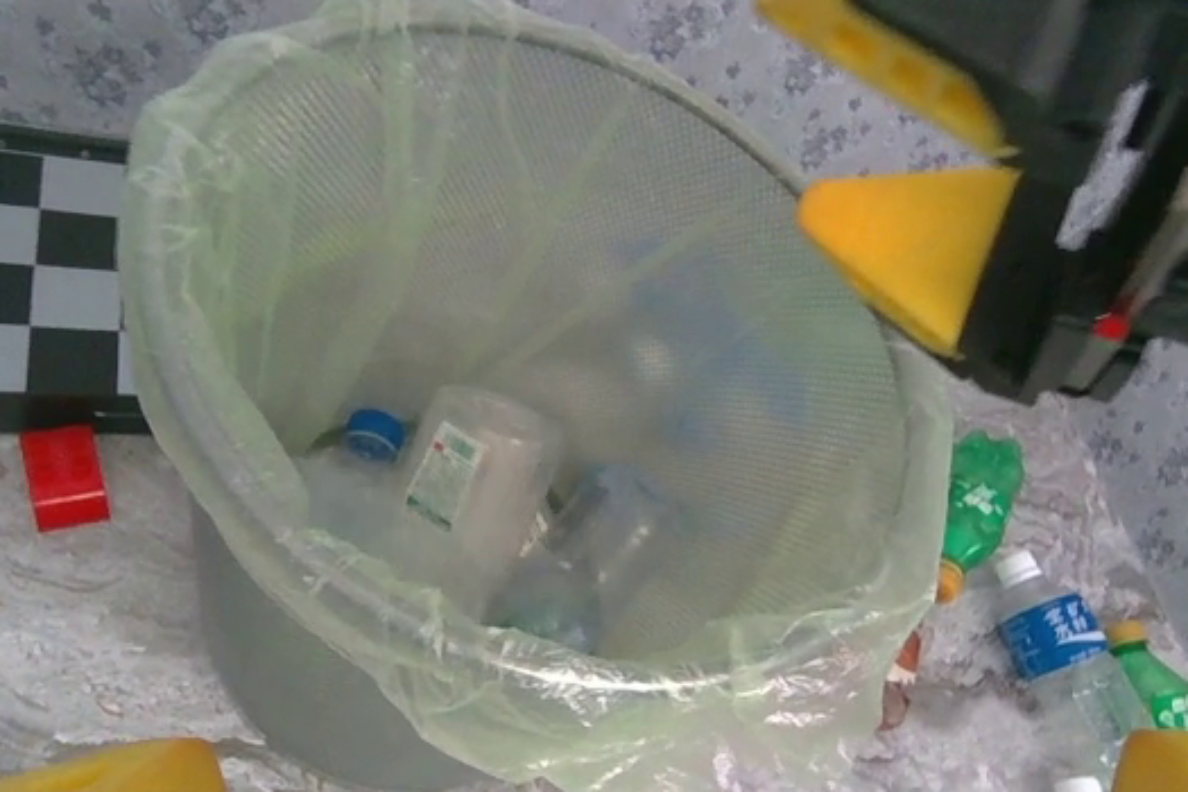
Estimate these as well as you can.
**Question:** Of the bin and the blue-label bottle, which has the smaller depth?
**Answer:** bin

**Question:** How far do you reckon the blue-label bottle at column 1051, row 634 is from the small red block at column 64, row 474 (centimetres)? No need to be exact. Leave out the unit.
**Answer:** 63

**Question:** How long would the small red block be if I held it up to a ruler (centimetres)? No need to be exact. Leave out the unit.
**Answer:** 5

